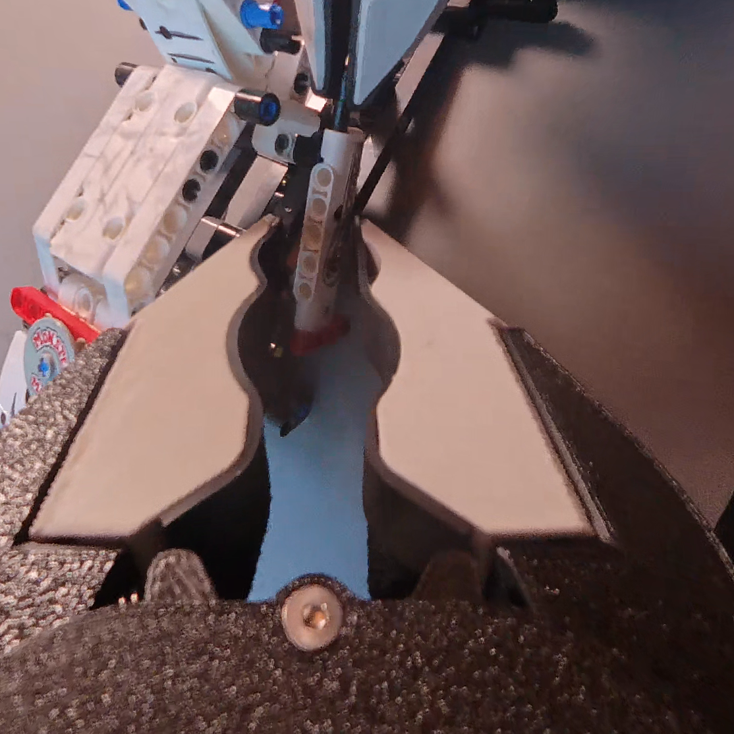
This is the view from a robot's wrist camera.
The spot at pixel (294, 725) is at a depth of 5 cm.
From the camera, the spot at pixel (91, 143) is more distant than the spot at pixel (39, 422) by 5 cm.
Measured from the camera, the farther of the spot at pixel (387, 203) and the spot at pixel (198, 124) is the spot at pixel (387, 203).
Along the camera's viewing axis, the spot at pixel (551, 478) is 8 cm out.
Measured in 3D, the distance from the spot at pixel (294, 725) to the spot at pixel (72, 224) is 11 cm.
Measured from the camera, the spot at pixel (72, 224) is 12 cm away.
